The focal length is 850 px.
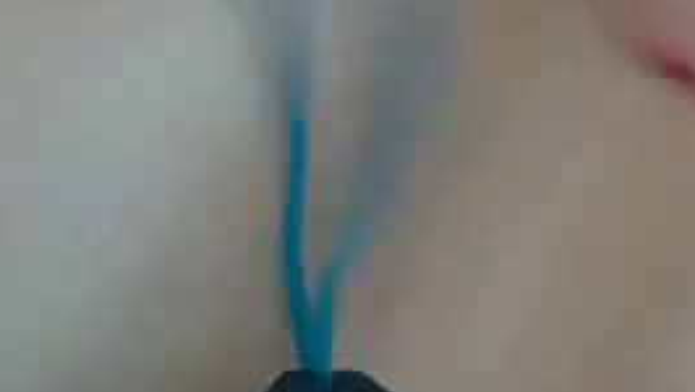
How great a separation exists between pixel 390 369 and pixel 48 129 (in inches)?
2.47

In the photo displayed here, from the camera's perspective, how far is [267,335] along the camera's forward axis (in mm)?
123

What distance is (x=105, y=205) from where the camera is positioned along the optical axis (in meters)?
0.12

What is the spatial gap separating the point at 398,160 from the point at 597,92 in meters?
0.04

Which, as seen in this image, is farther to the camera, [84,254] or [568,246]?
[568,246]

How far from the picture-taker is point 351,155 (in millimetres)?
139

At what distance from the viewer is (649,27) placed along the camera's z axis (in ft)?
0.57

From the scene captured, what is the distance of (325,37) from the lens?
14.7 cm

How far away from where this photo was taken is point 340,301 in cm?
12.9

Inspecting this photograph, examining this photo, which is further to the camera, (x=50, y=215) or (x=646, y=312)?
(x=646, y=312)

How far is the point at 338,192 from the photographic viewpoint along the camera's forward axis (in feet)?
0.45

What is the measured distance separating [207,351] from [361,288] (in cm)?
2.6

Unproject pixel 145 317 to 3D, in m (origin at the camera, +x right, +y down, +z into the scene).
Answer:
(-0.029, 0.017, 0.117)

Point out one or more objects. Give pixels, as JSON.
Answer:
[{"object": "blue-green band", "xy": [317, 126]}]

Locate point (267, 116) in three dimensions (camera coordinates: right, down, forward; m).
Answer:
(-0.013, -0.013, 0.137)

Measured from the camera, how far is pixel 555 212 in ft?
0.49

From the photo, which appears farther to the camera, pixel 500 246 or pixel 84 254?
pixel 500 246
